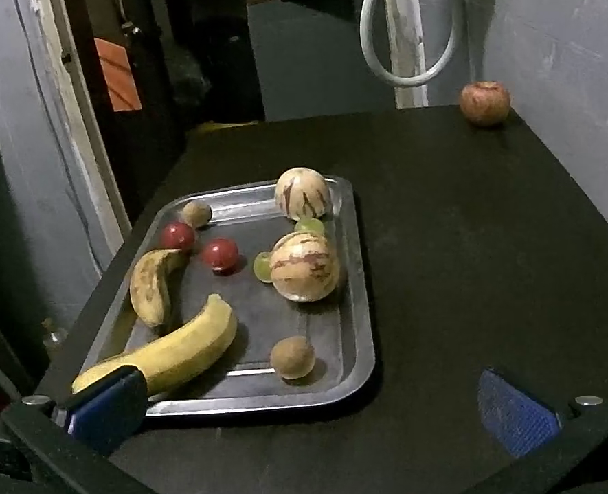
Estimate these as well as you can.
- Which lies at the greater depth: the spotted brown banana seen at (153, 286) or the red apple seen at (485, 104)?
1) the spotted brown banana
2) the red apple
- 2) the red apple
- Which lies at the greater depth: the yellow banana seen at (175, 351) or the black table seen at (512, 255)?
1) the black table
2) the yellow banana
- 1) the black table
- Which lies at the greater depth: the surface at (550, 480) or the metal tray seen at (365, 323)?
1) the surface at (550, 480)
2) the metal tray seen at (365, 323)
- 2) the metal tray seen at (365, 323)
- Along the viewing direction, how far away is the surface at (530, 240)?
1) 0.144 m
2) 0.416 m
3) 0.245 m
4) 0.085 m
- 2) 0.416 m
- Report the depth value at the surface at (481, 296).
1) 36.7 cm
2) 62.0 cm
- 1) 36.7 cm
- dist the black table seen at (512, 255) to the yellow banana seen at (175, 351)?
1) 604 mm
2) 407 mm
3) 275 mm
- 3) 275 mm
